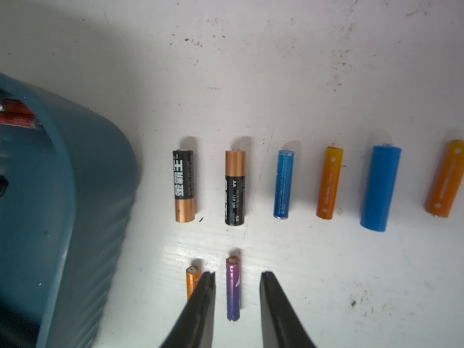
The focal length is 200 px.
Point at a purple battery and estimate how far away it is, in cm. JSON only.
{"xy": [233, 261], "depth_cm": 14.9}
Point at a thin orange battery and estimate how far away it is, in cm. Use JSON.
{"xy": [192, 272], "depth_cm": 15.1}
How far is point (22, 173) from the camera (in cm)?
17.2
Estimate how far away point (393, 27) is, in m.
0.119
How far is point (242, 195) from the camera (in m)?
0.134
